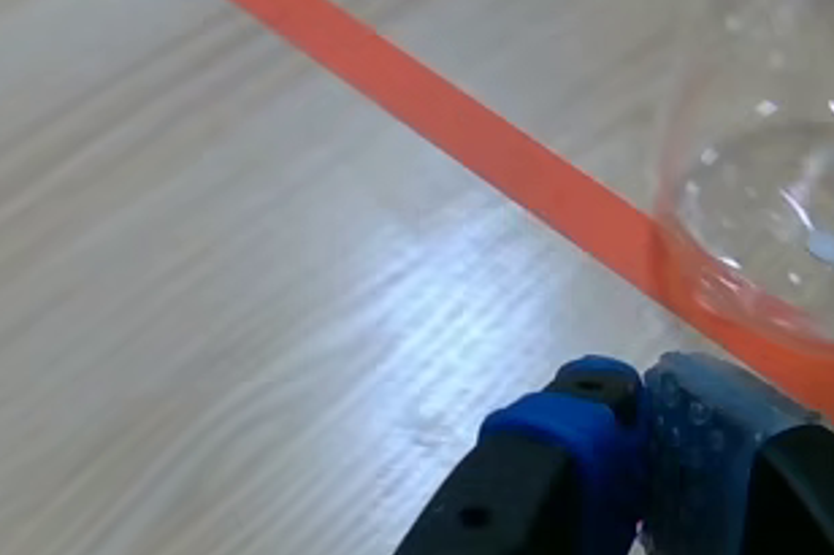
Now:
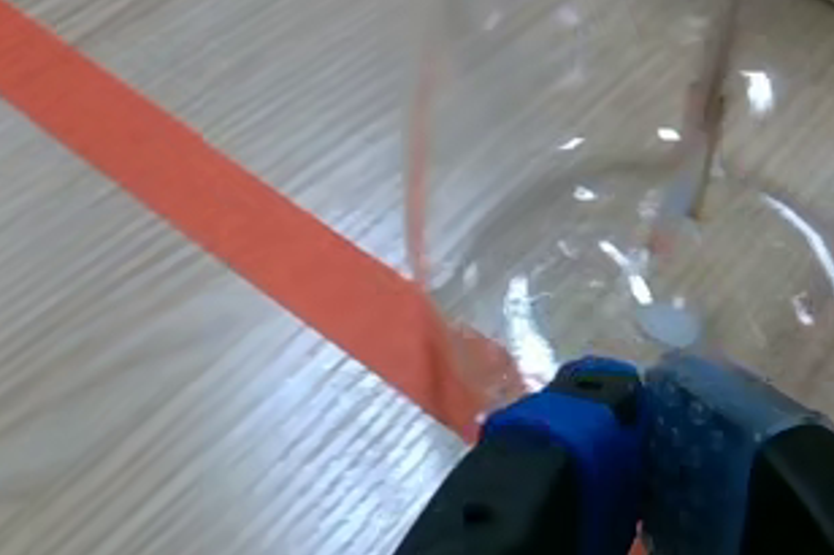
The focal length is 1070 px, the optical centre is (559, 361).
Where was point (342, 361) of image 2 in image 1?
[591, 260]
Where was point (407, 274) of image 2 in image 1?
[644, 196]
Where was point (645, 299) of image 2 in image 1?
[811, 228]
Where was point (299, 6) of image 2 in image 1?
out of view
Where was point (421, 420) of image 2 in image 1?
[651, 304]
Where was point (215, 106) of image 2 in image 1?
[480, 72]
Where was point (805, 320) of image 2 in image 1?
out of view
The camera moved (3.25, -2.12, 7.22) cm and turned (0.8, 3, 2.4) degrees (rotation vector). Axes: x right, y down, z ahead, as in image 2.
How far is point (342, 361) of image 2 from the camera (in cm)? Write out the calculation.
Same point in image 1: (591, 260)
Lens distortion: small
With the camera's turn undone = (591, 260) rotated by (-0.8, -3, -2.4) degrees = (531, 275)
Parallax in x = 531 - 342 = 189 px
Pixels from centre = 531 - 559 = -28 px
Depth = (focal length * move right - pixels from centre * move ahead) / parallax = (1070 * 3.25 - (-28) * 7.22) / 189 = (3477.5 - (-202.16)) / 189 = 3679.66 / 189 = 19.5 cm
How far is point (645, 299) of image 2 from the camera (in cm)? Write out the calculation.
Same point in image 1: (811, 228)
Lens distortion: small
With the camera's turn undone = (811, 228) rotated by (-0.8, -3, -2.4) degrees = (747, 235)
Parallax in x = 747 - 645 = 102 px
Pixels from centre = 747 - 559 = 188 px
Depth = (focal length * move right - pixels from centre * move ahead) / parallax = (1070 * 3.25 - 188 * 7.22) / 102 = (3477.5 - 1357.36) / 102 = 2120.14 / 102 = 20.8 cm
